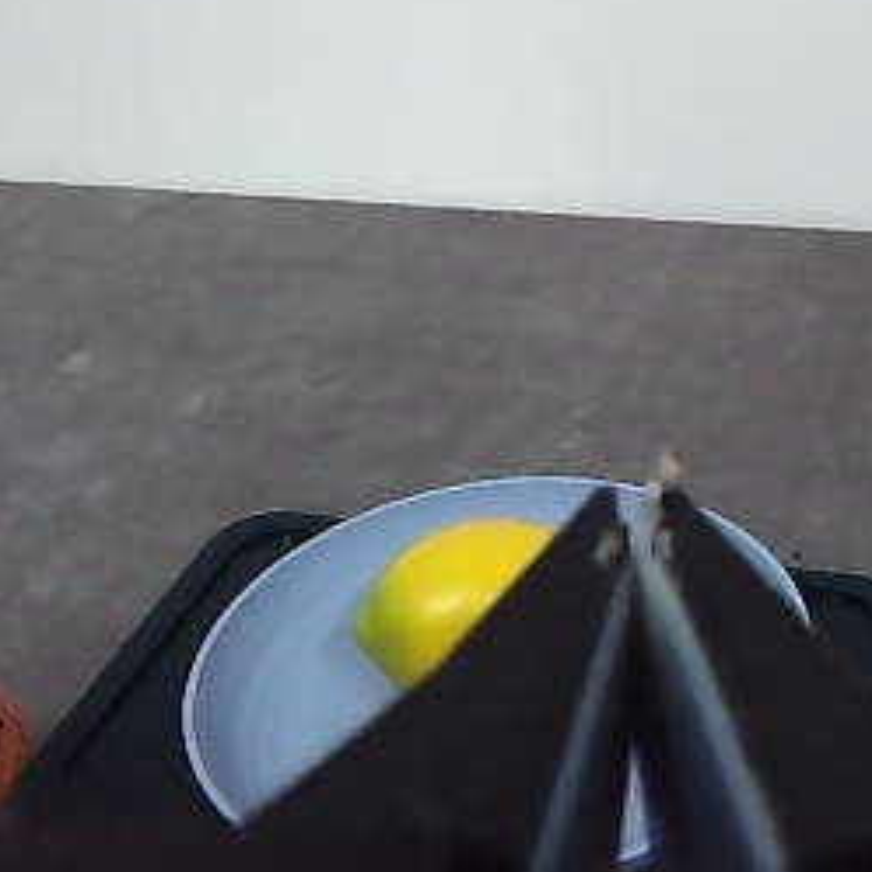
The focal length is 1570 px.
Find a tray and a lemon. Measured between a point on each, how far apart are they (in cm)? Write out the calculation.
Tray: pixel (106, 768), depth ~ 50.3 cm
Lemon: pixel (450, 576), depth ~ 48.7 cm
Gap in the image plane ~ 12.8 cm
Depth gap = 50.3 - 48.7 = 1.6 cm
Total distance = sqrt(gap in the image plane**2 + depth gap**2) = sqrt(12.8**2 + 1.6**2) = 12.9 cm
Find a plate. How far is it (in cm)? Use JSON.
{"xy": [285, 684], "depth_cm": 51.7}
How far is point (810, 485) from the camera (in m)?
0.627
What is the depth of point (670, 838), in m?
0.107
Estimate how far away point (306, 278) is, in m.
0.818
